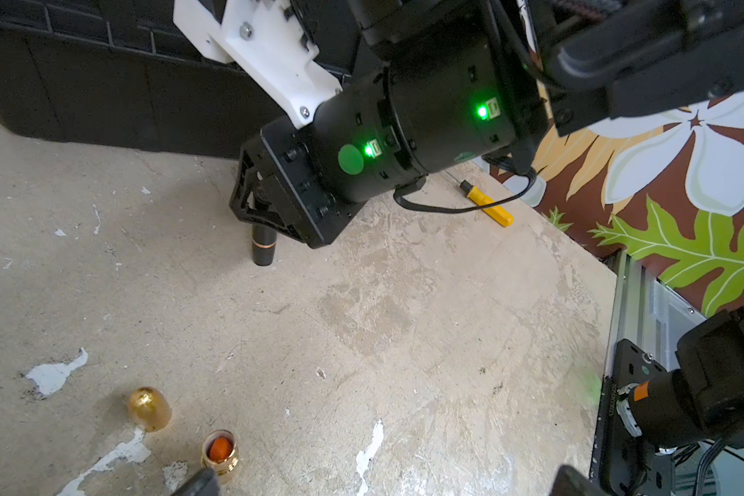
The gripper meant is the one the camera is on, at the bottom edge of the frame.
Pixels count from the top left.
Which way is the yellow screwdriver located at 472,192 from the gripper, left or right?

right

Report the distance the yellow screwdriver located at 472,192 lies ahead of the fingertips along the gripper's heading. In cm, please.

about 43.1 cm

